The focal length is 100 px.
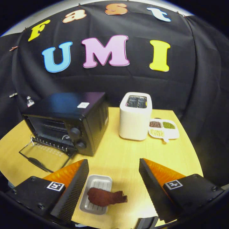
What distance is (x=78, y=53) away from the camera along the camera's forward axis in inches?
25.36

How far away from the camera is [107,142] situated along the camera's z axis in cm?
41.3

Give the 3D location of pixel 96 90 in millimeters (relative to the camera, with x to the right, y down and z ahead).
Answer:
(-143, -221, 794)

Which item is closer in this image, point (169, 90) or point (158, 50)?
point (158, 50)

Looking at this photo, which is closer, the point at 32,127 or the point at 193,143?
the point at 32,127

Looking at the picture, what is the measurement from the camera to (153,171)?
0.096 m

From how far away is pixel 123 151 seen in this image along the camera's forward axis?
1.191ft

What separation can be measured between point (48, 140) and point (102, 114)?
0.264 metres

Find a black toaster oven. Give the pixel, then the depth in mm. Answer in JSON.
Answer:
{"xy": [71, 124], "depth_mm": 270}

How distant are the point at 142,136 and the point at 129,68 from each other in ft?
1.867

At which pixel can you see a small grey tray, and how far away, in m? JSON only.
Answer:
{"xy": [100, 182], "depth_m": 0.239}

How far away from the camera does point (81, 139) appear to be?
301 millimetres

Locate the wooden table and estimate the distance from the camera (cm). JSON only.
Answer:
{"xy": [121, 156], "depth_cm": 34.3}

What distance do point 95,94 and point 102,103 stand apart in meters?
0.067

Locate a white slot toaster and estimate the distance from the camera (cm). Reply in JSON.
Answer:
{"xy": [135, 116], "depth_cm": 36.6}

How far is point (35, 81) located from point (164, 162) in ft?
3.833

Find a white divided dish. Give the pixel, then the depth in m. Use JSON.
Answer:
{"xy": [164, 128], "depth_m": 0.450}

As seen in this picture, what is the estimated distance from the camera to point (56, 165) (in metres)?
0.292

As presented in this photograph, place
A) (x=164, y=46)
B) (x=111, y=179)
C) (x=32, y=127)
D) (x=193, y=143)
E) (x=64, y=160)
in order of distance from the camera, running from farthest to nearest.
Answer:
(x=193, y=143) → (x=164, y=46) → (x=32, y=127) → (x=64, y=160) → (x=111, y=179)

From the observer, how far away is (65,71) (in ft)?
2.375

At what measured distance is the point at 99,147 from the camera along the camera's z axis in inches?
15.23

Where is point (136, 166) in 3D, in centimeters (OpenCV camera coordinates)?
(7.4, 19.6, 29.7)
